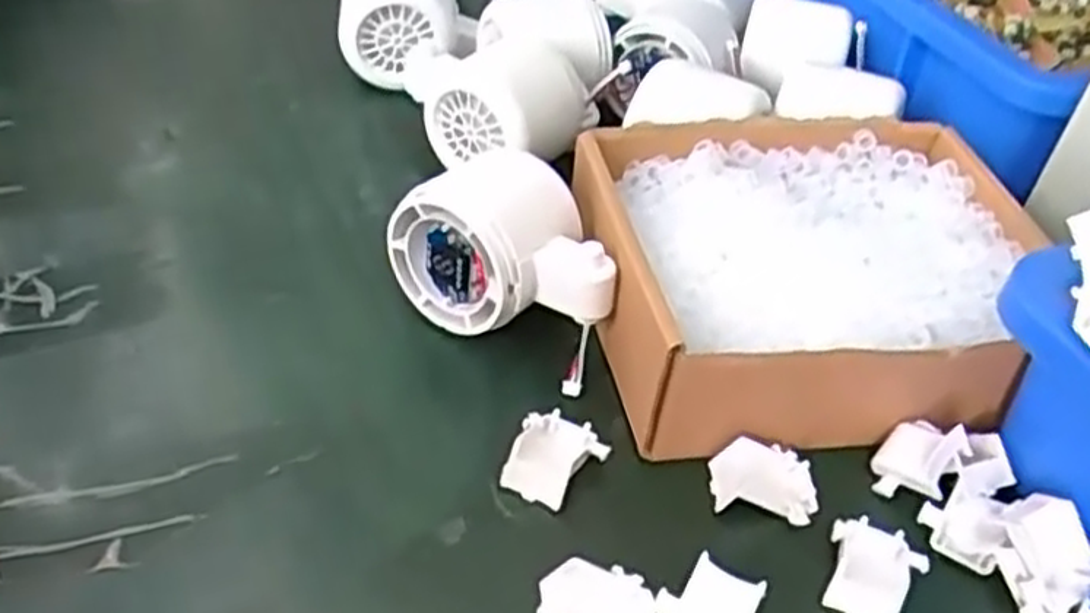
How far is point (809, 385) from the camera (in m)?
0.358
